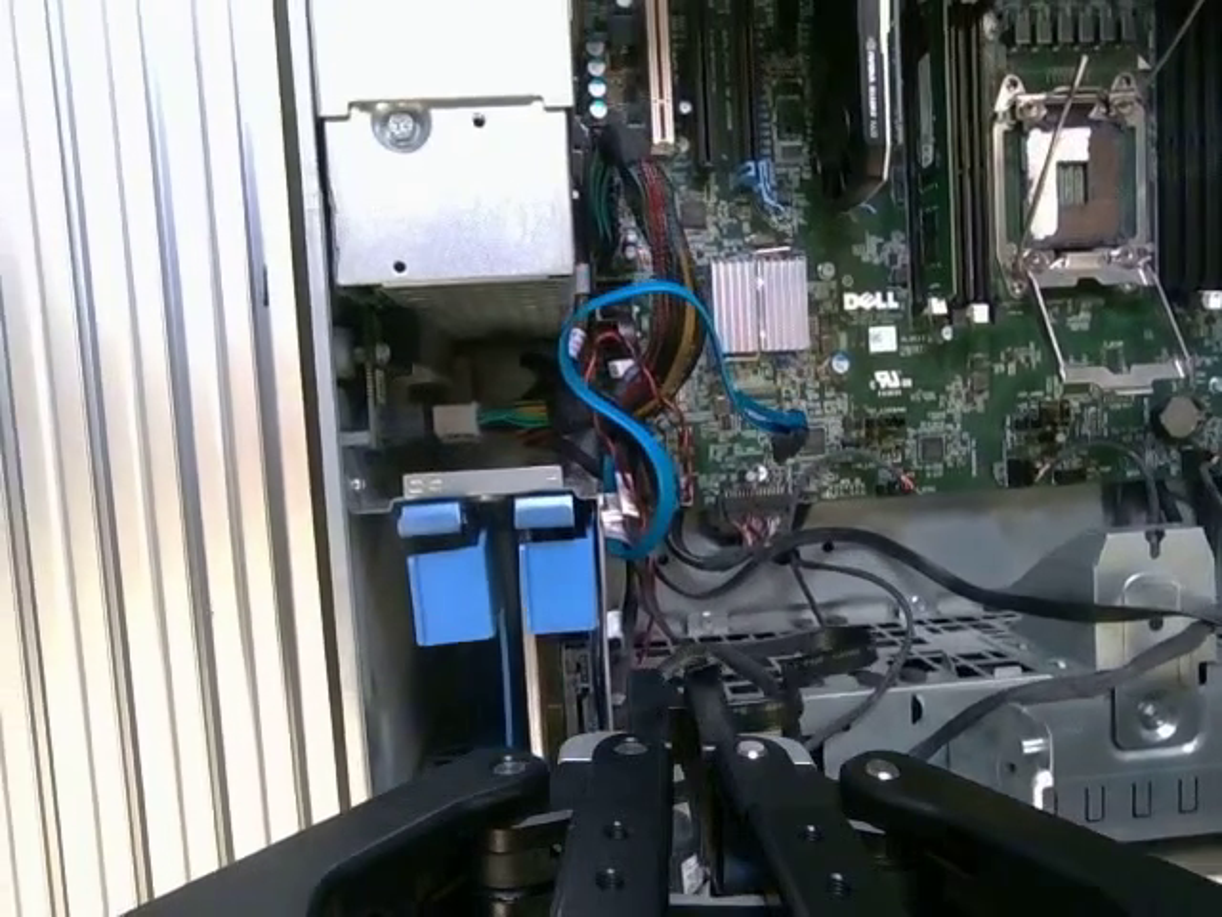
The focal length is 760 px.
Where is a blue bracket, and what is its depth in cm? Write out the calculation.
Position in the image: (558, 564)
Opposite edges: (551, 495), (562, 632)
Apparent size = √((562 - 551)² + (632 - 495)²) = 137 px
True size ≈ 3.9 cm
Distance from the camera = focal length × true size / apparent size = 760 × 3.9 / 137 = 21.6 cm
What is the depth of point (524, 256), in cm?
19.7
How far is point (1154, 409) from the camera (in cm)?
36.5
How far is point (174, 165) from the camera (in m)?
0.344
